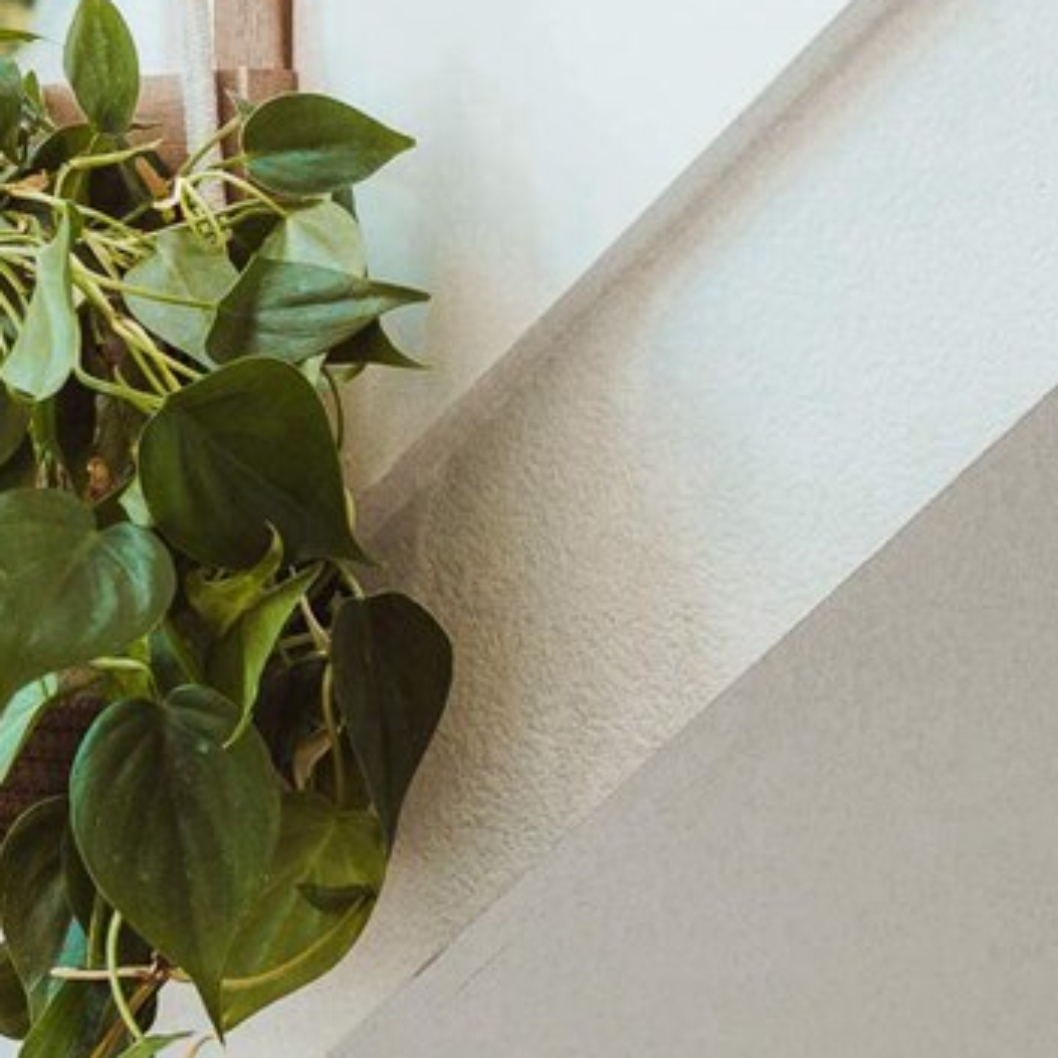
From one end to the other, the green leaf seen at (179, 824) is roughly 0.09 m.
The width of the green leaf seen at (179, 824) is 0.06 m.
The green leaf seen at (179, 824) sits 1.22 m from the camera.
